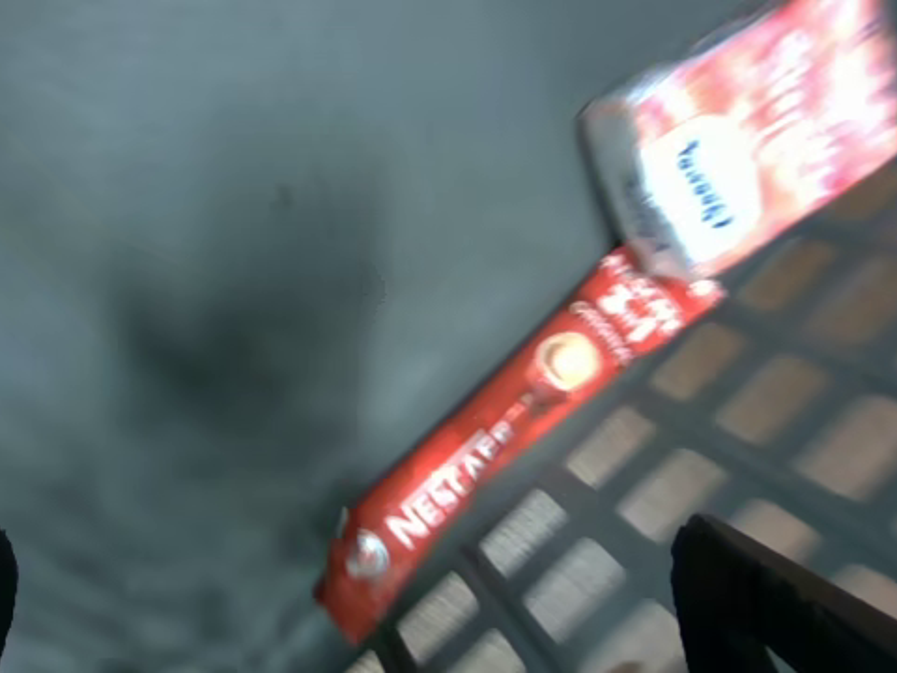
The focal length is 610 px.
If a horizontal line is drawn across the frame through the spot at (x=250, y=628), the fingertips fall above it.
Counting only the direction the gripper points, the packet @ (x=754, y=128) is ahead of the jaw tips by 0.093 m.
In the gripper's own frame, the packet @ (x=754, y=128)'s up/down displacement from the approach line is 0.053 m up.
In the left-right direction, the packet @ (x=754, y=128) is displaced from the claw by 0.103 m to the right.
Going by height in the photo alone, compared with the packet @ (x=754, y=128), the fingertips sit lower.
